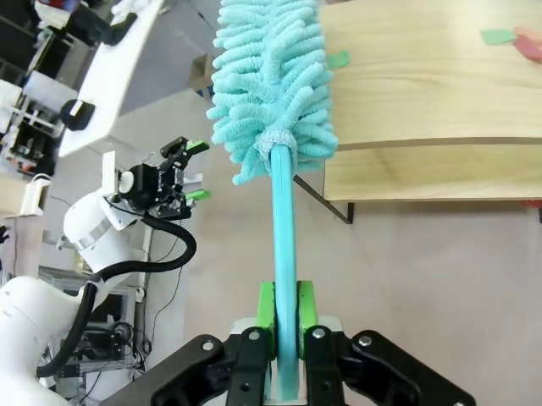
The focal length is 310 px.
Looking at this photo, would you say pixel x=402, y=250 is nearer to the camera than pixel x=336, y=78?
nope
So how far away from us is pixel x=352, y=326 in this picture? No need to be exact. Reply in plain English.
Maybe 54 centimetres.
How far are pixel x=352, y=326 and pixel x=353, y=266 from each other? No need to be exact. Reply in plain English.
Roughly 12 centimetres in a straight line.
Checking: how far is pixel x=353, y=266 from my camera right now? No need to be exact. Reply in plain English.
I'd say 57 centimetres.
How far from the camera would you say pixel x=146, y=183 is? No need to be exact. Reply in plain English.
Maybe 52 centimetres.
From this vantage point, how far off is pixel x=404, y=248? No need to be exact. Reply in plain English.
Pixel x=404, y=248 sits about 52 centimetres away.
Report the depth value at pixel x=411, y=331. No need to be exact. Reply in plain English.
Estimated at 47 centimetres.
